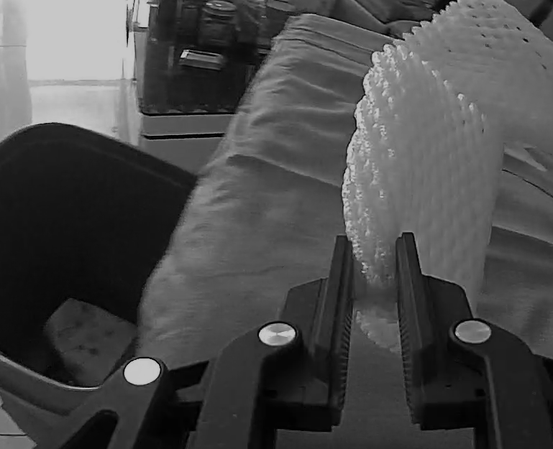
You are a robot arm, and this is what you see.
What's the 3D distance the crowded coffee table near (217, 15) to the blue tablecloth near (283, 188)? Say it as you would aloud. Eighty-nine centimetres.
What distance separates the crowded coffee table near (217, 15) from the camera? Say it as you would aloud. Ninety-eight centimetres.
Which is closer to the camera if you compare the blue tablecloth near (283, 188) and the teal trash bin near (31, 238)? The blue tablecloth.
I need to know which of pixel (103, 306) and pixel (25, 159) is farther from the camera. Pixel (103, 306).
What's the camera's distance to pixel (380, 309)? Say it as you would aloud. Twelve centimetres.
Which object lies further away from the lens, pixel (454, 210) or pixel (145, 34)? Pixel (145, 34).
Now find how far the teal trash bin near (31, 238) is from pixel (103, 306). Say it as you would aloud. Ten centimetres.
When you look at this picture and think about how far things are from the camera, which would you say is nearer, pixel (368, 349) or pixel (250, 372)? Pixel (250, 372).
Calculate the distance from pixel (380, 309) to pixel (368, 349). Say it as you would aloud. Six centimetres.
